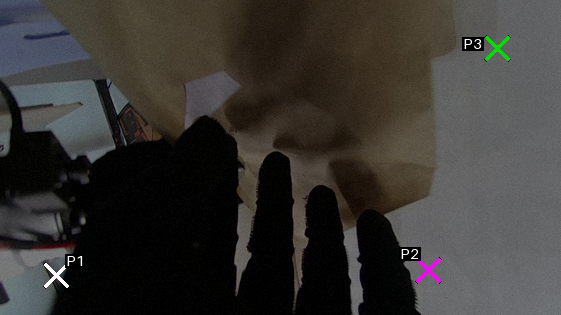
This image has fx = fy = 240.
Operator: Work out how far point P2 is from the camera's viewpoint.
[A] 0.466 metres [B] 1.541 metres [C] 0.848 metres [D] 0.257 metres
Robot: A
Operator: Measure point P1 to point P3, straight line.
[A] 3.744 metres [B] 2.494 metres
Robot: A
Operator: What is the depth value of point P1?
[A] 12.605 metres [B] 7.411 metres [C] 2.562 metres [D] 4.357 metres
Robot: C
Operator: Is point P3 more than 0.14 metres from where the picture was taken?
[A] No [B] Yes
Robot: B
